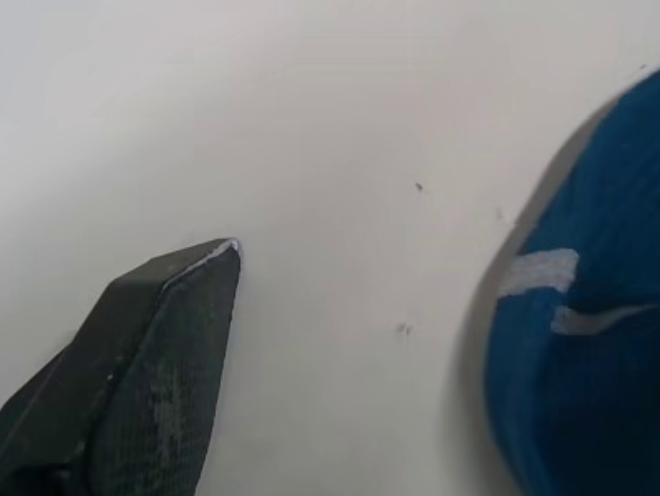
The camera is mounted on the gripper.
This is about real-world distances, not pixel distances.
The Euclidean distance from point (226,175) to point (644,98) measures 10cm.
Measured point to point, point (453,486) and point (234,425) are 4cm apart.
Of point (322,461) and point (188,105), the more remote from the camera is point (188,105).
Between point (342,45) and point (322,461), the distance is 8cm.
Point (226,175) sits 12cm from the camera.
